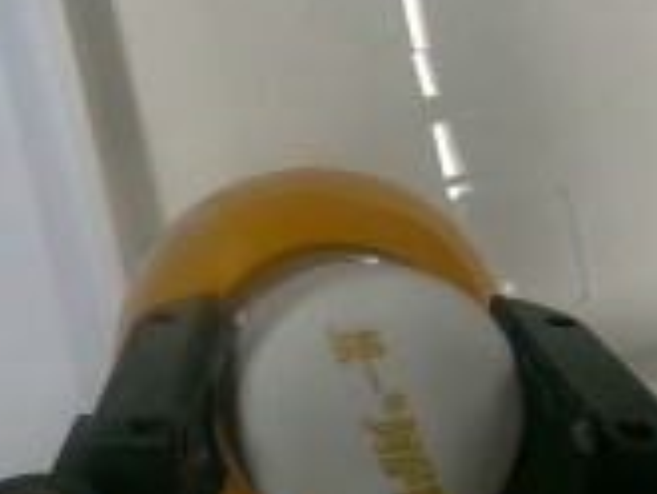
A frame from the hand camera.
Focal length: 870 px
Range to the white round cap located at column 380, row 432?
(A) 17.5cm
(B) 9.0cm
B
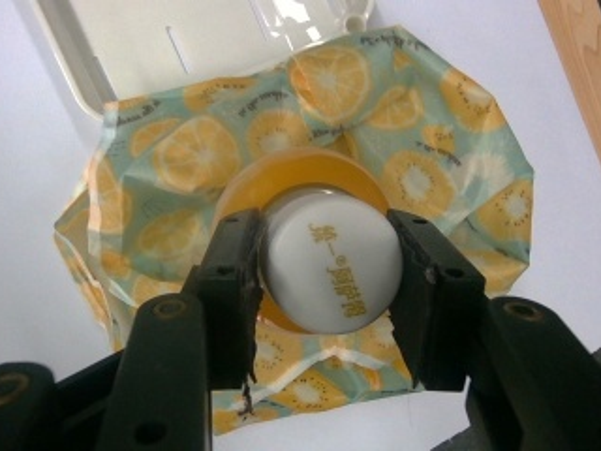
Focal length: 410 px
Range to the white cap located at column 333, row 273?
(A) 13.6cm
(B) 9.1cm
B
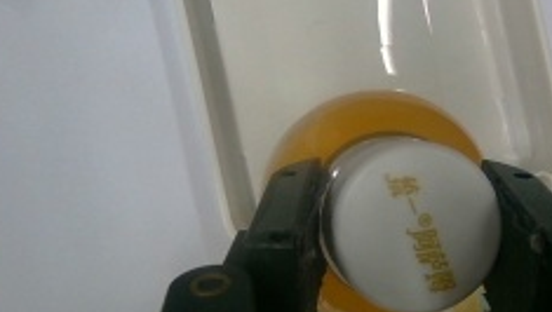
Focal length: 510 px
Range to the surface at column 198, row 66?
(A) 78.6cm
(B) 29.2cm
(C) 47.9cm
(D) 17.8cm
B
